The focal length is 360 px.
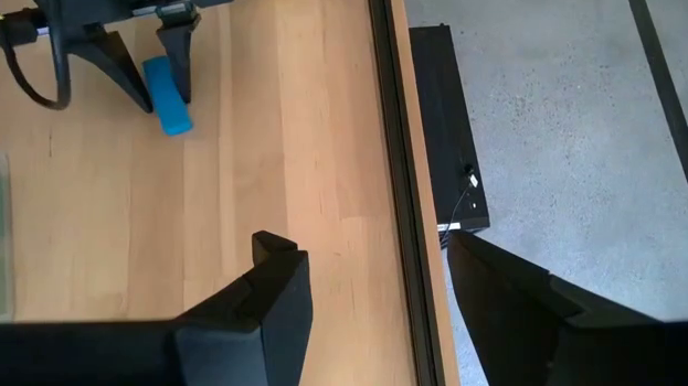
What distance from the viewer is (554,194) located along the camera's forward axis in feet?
3.831

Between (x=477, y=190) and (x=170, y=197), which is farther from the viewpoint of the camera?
(x=477, y=190)

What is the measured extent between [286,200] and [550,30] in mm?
1412

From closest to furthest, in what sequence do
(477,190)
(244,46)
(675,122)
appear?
(244,46) → (477,190) → (675,122)

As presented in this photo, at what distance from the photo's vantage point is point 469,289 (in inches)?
3.55

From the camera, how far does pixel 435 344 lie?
298 mm

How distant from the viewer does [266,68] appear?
0.367 metres

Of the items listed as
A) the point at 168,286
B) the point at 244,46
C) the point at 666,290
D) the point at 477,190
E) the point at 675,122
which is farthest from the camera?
the point at 675,122

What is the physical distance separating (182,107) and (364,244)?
21.1 cm

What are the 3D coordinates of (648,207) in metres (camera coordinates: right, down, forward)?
(1.011, 0.050, 1.175)

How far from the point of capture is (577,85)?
126.6 centimetres

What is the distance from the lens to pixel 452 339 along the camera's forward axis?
30.2 cm

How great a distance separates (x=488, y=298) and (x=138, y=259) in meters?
0.324

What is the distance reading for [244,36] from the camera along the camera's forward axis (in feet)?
1.228

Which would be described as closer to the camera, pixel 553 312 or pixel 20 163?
pixel 553 312

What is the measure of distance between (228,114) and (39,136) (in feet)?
0.583

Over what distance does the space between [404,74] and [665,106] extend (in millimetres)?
1430

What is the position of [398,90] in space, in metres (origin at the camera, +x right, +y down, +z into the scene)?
(0.053, -0.100, 0.351)

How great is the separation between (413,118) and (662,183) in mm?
1319

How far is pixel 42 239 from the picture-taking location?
0.319 m

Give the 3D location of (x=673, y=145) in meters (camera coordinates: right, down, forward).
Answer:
(1.143, -0.166, 1.231)

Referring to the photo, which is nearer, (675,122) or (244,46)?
(244,46)

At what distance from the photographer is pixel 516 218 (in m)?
1.142
